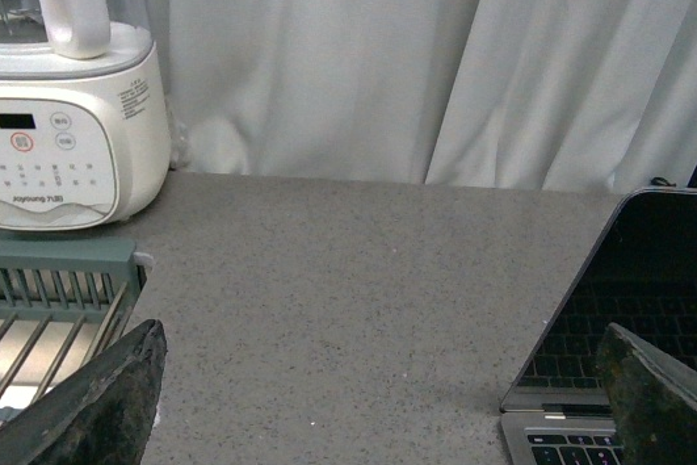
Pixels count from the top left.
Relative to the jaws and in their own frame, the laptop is 6.0 in right, 9.3 in down and 6.6 in forward.
